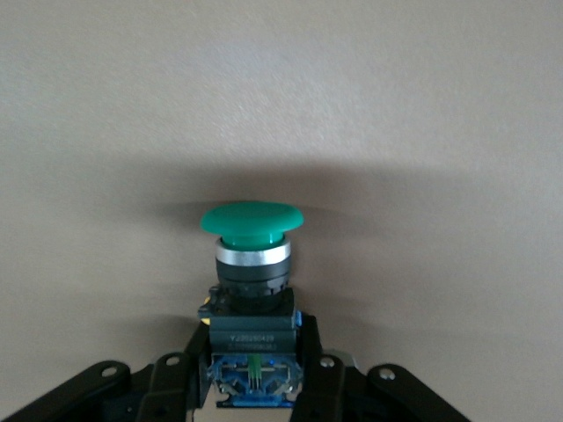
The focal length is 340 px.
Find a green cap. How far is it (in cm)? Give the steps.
Position in the image: (249, 226)
Edge pixels: (201, 225), (299, 225)
Apparent span = 299 - 201 = 98 px
True span ~ 3.8 cm
Distance = focal length * true span / apparent span = 340 * 3.8 / 98 = 13.2 cm
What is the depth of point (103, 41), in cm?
14.3
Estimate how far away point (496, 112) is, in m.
0.143
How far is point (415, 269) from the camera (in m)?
0.154
